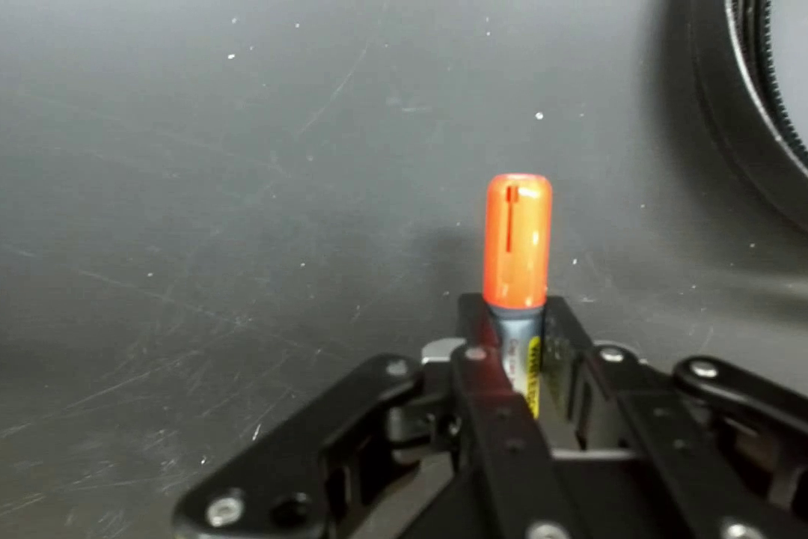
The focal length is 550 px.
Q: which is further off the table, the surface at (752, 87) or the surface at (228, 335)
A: The surface at (752, 87).
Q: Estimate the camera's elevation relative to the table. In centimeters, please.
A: About 22.3 cm.
